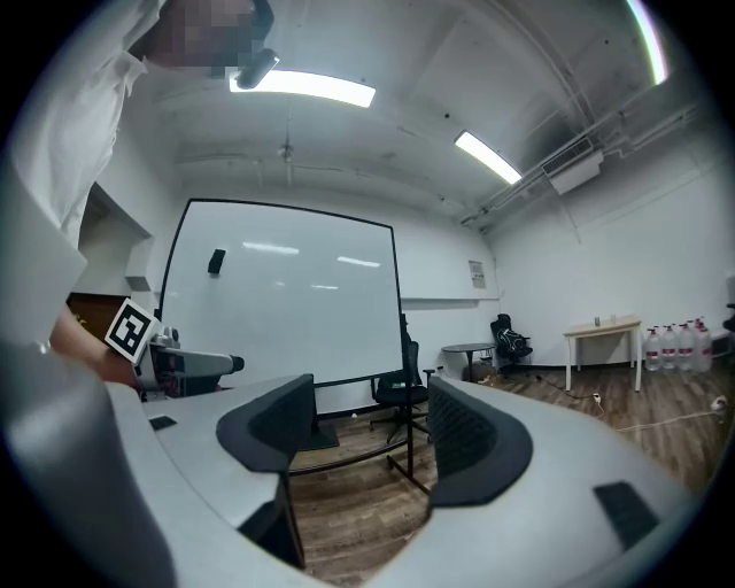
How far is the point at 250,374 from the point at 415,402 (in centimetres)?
136.3

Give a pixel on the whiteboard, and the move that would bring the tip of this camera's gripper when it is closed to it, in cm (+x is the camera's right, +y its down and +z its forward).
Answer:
(283, 300), offset (-38.8, -1.9, 64.7)

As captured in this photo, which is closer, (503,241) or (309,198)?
(309,198)

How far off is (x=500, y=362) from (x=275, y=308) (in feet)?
13.335

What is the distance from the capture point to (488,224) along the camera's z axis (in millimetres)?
3472

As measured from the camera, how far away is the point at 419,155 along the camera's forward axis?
6.995ft

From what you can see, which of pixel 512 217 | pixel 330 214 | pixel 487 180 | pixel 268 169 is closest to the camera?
pixel 330 214

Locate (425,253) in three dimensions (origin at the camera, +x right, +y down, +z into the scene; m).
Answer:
(0.953, -0.668, 2.790)

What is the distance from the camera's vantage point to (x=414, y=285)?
2567 mm

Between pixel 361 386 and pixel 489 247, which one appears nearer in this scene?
pixel 361 386

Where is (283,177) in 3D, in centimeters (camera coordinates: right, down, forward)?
(-124.1, -168.0, 209.7)

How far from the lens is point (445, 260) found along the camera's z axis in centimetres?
292.2

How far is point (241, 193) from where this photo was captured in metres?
1.972

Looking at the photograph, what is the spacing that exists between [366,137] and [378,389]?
3104 mm

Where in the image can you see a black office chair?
(402,395)

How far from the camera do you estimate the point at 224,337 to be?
609 millimetres

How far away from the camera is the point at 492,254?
3.557 metres

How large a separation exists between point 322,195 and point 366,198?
0.729 m

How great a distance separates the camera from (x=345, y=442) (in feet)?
4.630
